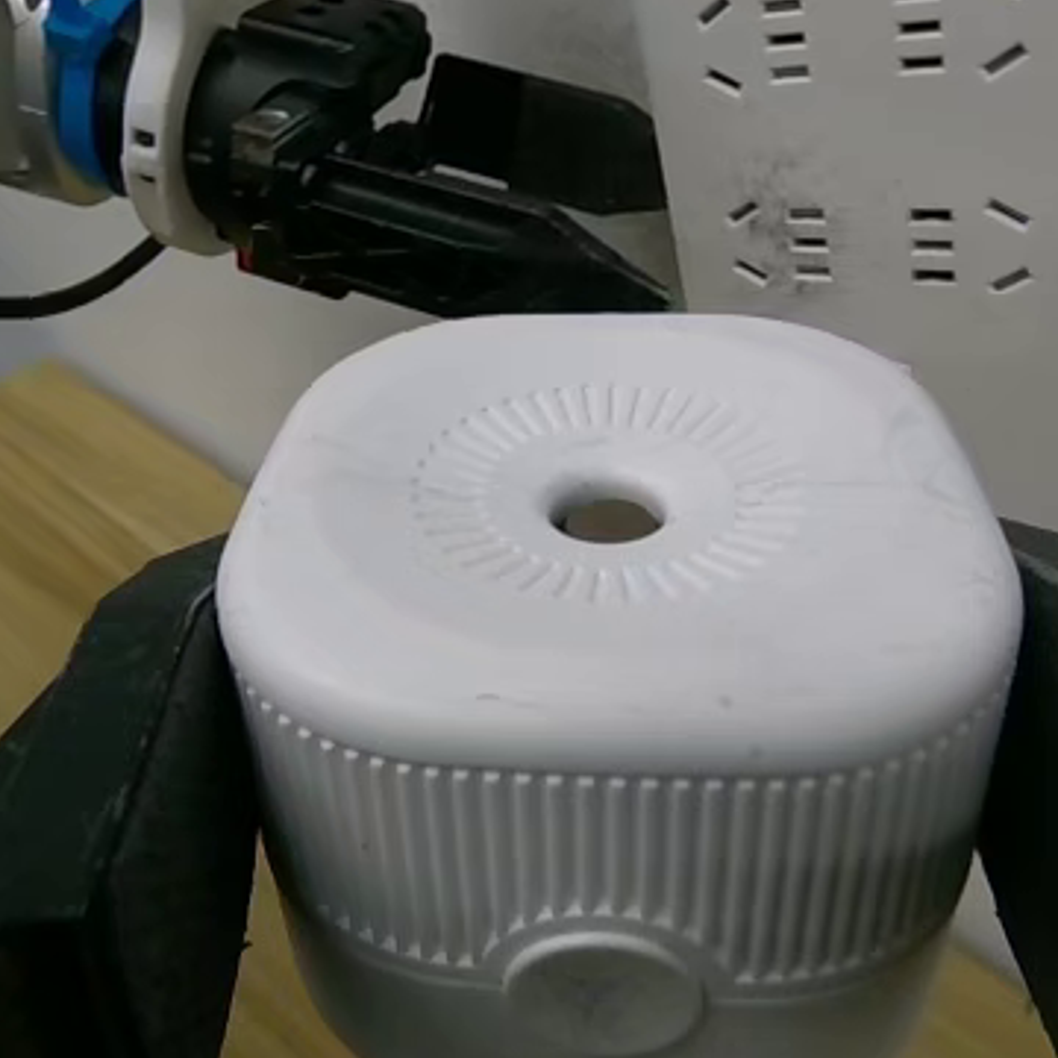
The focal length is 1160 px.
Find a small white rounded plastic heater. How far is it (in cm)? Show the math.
Location: (621, 618)
Edge pixels: (251, 721), (1000, 721)
Apparent size = 1000 - 251 = 749 px
True size ≈ 4.7 cm
Depth = focal length × true size / apparent size = 1160 × 4.7 / 749 = 7.3 cm
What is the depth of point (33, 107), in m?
0.265
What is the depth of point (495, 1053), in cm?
7.6
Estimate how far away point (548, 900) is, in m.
0.069
